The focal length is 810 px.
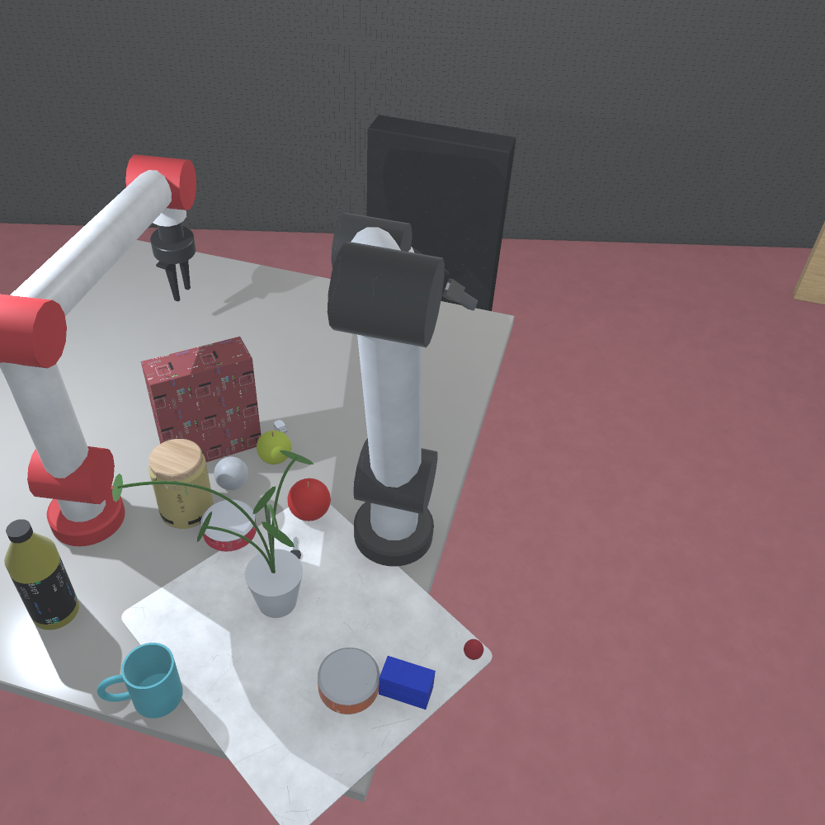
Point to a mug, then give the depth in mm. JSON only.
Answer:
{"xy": [147, 673], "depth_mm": 1116}

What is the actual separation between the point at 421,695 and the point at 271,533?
13.54 inches

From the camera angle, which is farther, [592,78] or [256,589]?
[592,78]

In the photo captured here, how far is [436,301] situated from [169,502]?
61.2cm

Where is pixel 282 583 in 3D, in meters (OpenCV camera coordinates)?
(-0.186, 0.245, 1.160)

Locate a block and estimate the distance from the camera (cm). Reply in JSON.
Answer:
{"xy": [406, 682], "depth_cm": 108.9}

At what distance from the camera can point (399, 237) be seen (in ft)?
4.082

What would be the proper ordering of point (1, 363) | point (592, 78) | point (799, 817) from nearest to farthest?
1. point (1, 363)
2. point (799, 817)
3. point (592, 78)

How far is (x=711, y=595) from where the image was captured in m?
2.228

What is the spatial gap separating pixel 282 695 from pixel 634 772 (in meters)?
1.107

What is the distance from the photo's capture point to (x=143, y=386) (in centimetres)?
156.0

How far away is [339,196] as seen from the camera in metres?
3.371

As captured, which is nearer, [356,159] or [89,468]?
[89,468]

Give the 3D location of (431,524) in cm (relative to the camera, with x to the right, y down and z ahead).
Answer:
(3.0, 17.9, 130.2)

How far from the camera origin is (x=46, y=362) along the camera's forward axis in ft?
3.401

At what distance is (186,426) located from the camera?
1.351 meters

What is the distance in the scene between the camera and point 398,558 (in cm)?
126.3

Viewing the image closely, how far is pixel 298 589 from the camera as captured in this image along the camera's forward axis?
46.52 inches

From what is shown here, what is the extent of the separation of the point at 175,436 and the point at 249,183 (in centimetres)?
221.4
